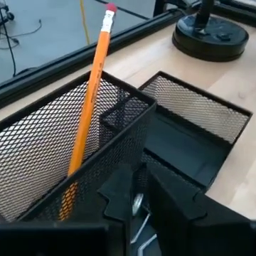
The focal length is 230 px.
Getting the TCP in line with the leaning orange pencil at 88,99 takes 3 centimetres to the left and 2 centimetres up.
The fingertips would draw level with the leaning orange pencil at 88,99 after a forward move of 6 centimetres.
